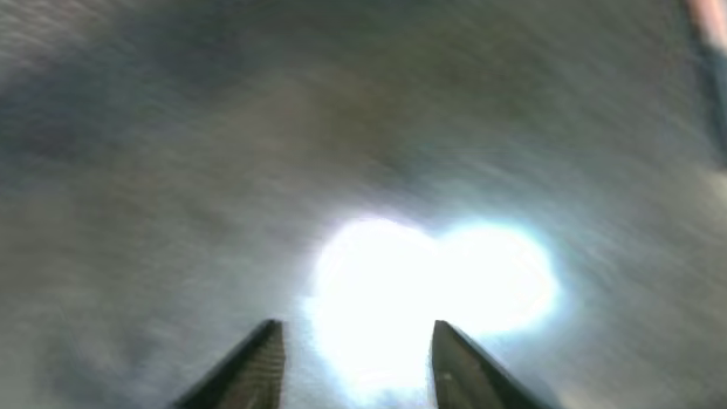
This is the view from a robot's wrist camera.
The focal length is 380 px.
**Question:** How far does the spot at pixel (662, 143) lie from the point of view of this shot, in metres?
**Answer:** 0.250 m.

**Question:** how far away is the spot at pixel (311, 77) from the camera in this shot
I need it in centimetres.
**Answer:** 27.1 cm.

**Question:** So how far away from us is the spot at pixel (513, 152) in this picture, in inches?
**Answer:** 10.3 in.

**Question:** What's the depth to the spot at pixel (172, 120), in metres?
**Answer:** 0.286 m.

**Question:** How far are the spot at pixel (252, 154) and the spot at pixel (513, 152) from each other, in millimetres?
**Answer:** 185 mm.

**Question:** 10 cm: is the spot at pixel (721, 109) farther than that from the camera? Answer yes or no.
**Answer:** Yes.

